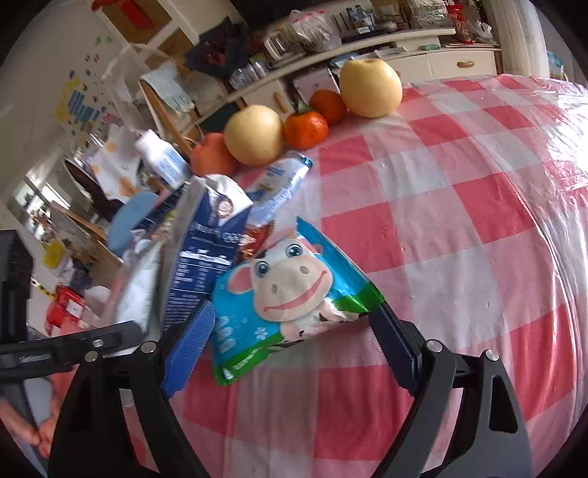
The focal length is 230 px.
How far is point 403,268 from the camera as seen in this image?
127mm

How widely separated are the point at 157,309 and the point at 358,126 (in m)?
0.286

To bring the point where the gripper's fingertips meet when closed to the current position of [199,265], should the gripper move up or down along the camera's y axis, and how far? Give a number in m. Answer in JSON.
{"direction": "up", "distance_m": 0.021}

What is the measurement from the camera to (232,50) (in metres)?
0.911

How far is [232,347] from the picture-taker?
118 mm

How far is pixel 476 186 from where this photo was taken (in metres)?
0.128

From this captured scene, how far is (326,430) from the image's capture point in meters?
0.090

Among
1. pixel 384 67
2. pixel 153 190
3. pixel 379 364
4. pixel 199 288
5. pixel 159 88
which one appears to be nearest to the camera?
pixel 379 364

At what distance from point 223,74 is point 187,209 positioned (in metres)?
1.383

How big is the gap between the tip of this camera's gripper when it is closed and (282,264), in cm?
2.4

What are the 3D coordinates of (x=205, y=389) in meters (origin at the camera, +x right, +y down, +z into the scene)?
(-0.065, 0.114, 0.136)

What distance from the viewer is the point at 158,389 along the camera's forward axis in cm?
4.9

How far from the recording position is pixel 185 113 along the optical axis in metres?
1.132

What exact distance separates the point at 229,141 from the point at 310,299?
0.234 meters

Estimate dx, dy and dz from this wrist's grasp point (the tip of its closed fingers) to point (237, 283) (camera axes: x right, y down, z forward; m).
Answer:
(-0.034, -0.010, 0.003)

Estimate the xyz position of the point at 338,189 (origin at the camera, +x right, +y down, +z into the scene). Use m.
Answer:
(0.042, -0.046, 0.197)

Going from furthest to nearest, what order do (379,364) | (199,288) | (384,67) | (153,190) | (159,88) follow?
(153,190)
(159,88)
(384,67)
(199,288)
(379,364)

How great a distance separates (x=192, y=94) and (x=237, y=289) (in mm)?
1570

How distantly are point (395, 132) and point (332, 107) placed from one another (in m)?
0.091

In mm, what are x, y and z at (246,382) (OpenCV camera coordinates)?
(-30, 96, 128)

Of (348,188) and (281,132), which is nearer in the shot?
(348,188)

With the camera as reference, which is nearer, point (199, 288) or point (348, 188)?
point (199, 288)

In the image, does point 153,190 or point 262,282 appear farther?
point 153,190

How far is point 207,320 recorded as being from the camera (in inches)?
4.12

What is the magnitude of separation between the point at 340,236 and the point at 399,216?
0.152 feet

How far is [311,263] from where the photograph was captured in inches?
4.83

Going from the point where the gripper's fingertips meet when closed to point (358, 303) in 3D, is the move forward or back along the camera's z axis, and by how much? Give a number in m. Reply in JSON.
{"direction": "back", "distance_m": 0.019}
